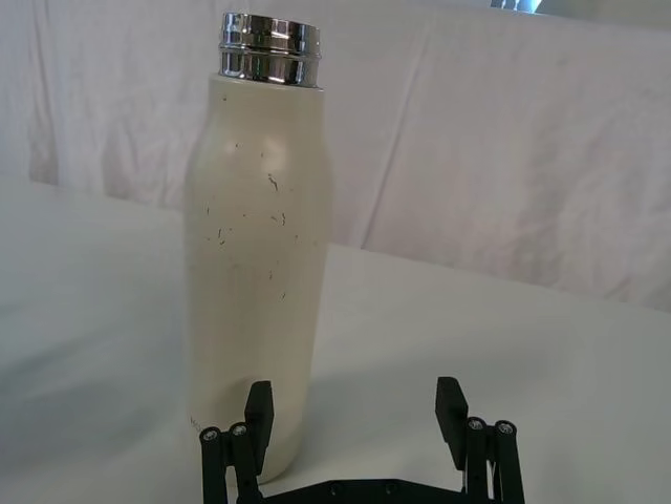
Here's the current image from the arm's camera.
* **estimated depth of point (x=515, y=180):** 0.530 m
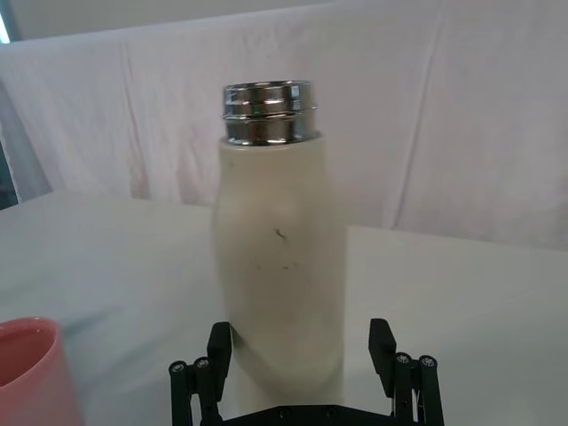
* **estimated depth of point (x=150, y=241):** 0.522 m
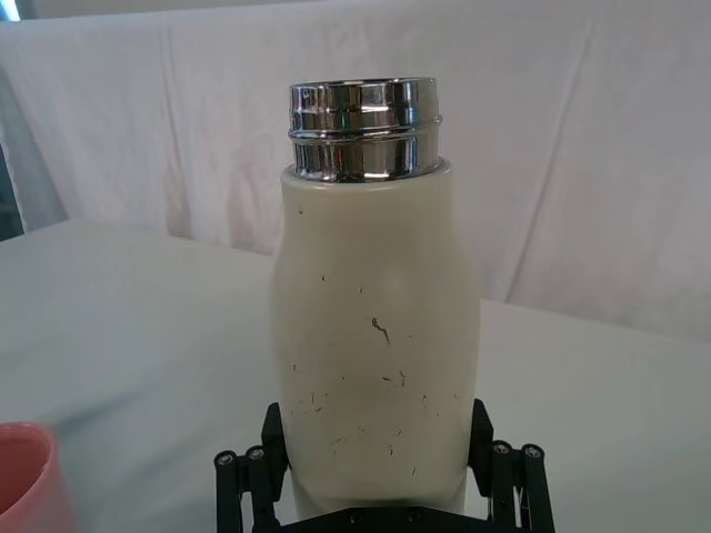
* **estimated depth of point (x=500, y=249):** 0.504 m
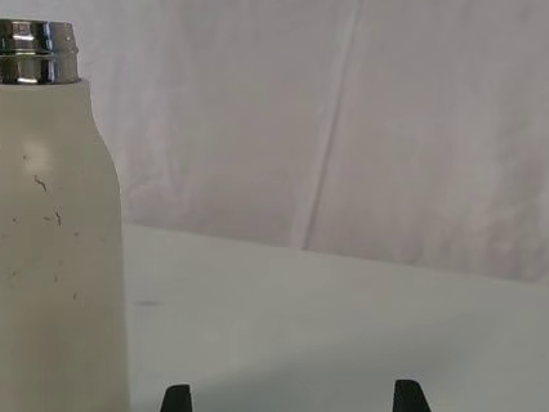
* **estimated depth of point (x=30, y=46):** 0.188 m
